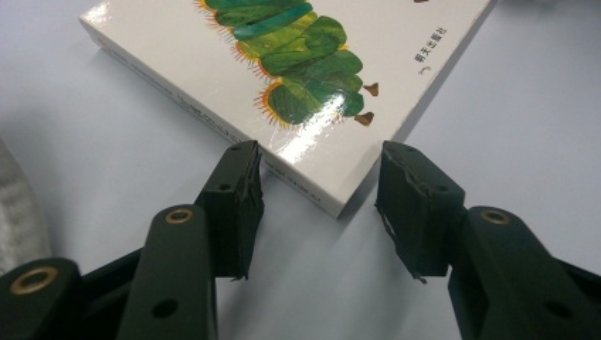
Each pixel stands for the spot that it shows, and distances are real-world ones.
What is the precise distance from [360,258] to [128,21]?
128 mm

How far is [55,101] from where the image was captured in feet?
0.410

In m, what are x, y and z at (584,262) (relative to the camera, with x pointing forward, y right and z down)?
(0.109, 0.102, 0.033)

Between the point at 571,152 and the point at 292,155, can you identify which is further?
the point at 571,152

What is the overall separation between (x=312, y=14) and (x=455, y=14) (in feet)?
0.210

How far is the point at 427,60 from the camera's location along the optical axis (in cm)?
11.8

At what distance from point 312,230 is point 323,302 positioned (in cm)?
2.4

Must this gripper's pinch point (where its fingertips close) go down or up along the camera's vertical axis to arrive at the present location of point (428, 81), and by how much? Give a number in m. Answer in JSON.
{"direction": "up", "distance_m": 0.041}

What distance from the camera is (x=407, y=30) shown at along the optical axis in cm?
12.5

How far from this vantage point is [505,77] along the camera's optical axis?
0.142 m

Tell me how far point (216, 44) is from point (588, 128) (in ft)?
0.527

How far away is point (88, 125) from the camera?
12.1 centimetres

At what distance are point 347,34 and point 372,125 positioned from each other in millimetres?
41

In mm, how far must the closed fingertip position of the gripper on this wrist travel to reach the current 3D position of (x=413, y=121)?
49

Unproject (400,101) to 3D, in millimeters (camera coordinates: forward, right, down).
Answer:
(109, 35, -24)

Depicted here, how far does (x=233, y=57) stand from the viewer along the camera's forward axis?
0.113 metres

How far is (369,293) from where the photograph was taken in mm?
102

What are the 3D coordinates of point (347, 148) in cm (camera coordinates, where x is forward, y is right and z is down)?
(10.0, 1.5, -0.7)

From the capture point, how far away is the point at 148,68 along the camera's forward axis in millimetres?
113

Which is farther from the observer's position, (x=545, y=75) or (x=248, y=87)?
(x=545, y=75)

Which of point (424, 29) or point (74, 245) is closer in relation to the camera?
point (74, 245)

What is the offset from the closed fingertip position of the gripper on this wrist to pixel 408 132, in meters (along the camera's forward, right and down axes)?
(0.013, 0.035, -0.023)

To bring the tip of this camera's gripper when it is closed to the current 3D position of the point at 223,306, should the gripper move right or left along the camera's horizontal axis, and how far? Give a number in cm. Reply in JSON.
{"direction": "left", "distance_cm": 3.4}

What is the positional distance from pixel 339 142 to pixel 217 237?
4.9 centimetres

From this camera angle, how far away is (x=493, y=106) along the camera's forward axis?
13.5 cm
